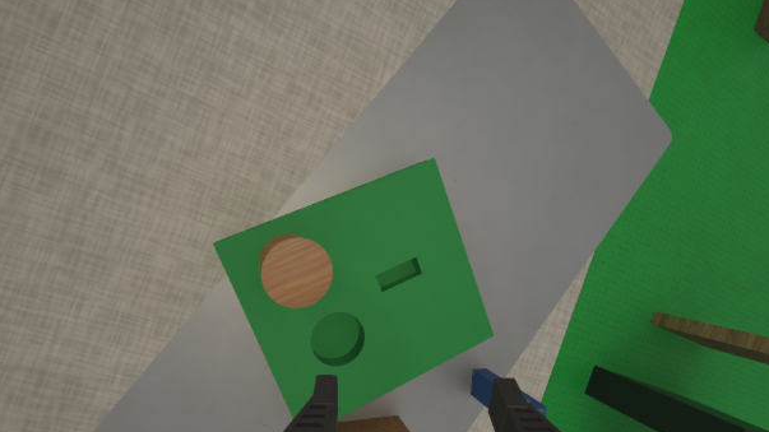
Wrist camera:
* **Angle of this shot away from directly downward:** 19°
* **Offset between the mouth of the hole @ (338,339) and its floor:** 1.7 centimeters
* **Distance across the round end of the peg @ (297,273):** 3.9 centimeters
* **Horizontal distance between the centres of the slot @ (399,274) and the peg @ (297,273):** 8.4 centimeters
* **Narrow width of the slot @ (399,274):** 1.4 centimeters
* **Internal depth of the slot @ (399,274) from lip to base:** 1.2 centimeters
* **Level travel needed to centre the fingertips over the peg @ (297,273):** 5.7 centimeters
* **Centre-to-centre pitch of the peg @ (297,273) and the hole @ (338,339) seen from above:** 6.8 centimeters
